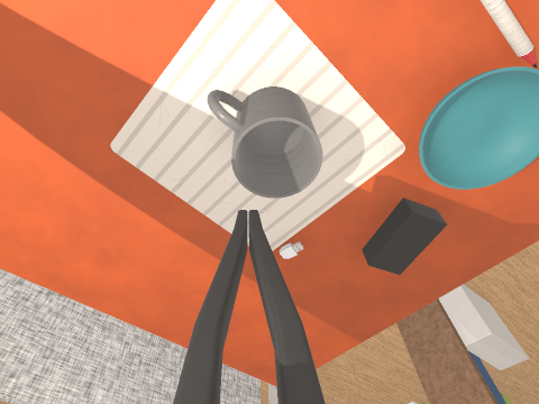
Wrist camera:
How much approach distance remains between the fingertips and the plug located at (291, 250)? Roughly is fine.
7 in
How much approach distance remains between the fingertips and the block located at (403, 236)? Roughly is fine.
6 in
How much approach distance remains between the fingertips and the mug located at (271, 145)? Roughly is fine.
7 in
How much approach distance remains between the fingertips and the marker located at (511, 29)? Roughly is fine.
7 in
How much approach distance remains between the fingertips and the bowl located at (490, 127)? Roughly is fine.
7 in
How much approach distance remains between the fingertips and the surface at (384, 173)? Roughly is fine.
8 in
